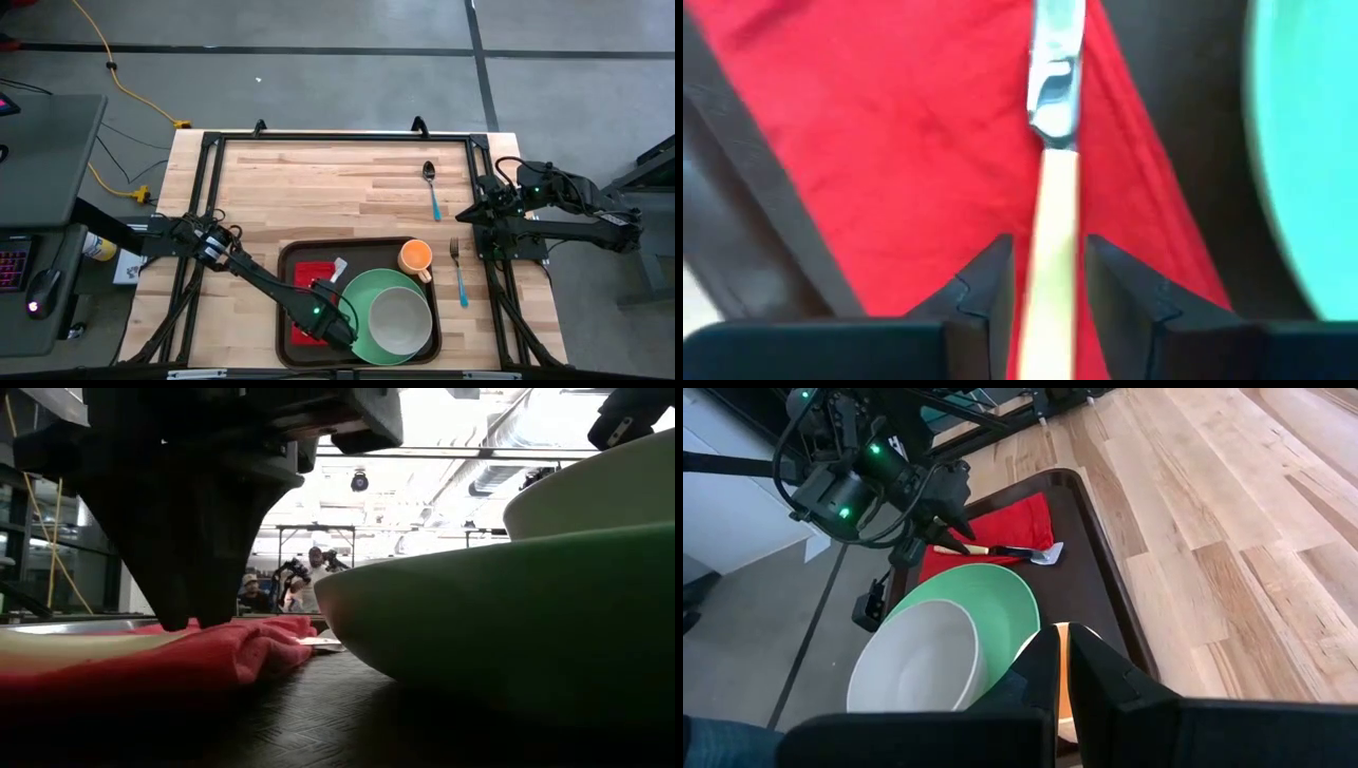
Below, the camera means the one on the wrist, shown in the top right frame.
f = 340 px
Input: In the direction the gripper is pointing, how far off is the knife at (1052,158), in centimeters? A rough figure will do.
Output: around 1cm
